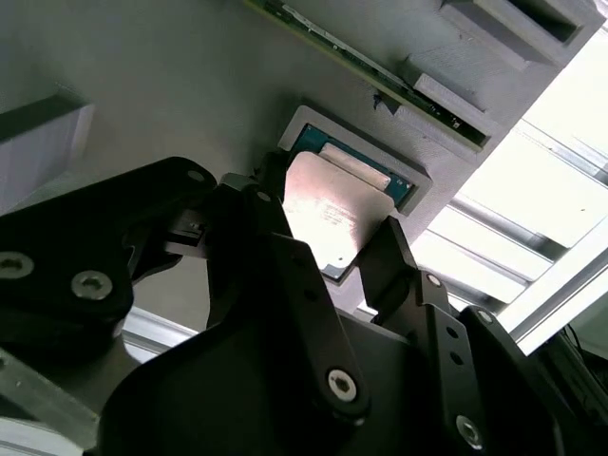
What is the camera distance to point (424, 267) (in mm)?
184

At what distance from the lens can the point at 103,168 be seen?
0.507ft

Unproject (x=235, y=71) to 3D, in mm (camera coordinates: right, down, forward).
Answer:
(-24, -55, 134)

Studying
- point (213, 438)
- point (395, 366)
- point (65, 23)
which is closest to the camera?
point (213, 438)

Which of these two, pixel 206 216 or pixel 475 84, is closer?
pixel 206 216

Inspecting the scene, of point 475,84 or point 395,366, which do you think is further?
point 475,84

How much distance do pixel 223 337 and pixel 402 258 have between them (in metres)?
0.078

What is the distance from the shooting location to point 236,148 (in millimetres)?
149

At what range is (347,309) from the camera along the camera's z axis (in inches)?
7.51

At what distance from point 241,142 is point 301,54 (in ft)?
0.131

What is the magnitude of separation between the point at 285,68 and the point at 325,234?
0.207 feet

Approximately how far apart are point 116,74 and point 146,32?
2.0 centimetres

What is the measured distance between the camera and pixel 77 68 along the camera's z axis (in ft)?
0.443

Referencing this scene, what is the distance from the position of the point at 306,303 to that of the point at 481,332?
5.8 centimetres

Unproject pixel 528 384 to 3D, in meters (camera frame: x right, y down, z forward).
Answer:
(0.053, 0.038, 0.088)

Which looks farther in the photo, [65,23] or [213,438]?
[65,23]

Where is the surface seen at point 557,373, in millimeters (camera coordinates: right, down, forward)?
(587, 343, 858)

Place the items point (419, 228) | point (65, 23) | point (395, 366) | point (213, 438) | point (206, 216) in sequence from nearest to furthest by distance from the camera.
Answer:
point (213, 438) < point (395, 366) < point (206, 216) < point (65, 23) < point (419, 228)

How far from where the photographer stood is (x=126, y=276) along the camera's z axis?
0.070m

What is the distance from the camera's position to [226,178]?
4.79 inches

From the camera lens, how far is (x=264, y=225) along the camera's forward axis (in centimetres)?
9.9

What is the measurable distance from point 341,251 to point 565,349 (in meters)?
1.059

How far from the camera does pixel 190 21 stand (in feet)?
0.415
